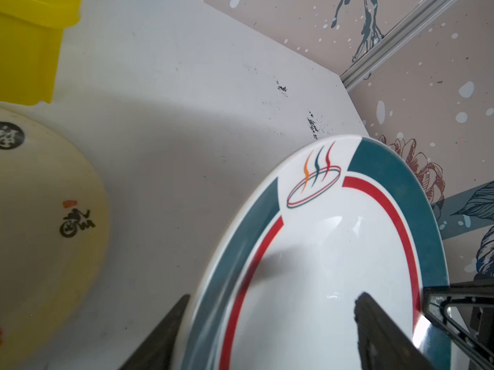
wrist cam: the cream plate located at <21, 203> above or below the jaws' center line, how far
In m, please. A correction of 0.001 meters up.
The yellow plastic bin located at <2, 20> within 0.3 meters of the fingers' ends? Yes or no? yes
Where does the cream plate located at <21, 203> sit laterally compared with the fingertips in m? Roughly 0.158 meters left for the cream plate located at <21, 203>.
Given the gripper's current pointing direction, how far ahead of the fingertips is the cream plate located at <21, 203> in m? About 0.066 meters.
